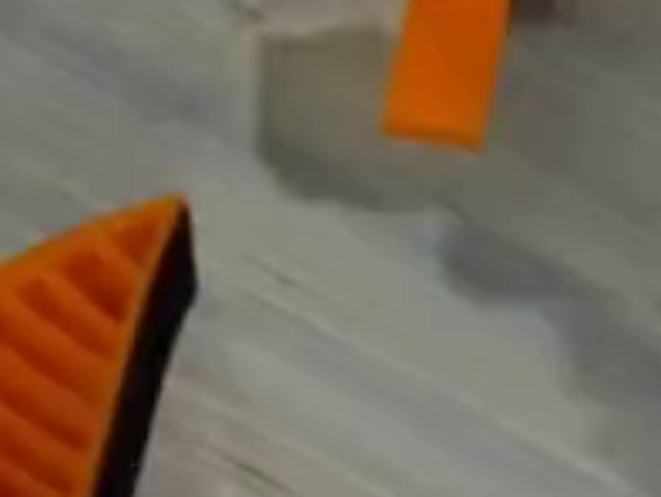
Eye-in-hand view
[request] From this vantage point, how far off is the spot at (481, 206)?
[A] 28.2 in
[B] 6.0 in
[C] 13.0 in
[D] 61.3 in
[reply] C
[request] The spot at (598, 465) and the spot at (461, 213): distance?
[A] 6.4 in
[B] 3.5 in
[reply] B
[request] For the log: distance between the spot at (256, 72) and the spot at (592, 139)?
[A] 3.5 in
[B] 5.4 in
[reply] A
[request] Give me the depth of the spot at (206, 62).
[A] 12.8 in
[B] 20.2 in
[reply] A
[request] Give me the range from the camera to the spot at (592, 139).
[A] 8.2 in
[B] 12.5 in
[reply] B
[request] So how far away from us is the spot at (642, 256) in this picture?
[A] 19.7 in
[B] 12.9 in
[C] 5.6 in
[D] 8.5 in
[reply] B
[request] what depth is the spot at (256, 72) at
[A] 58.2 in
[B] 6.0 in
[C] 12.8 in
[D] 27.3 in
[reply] C
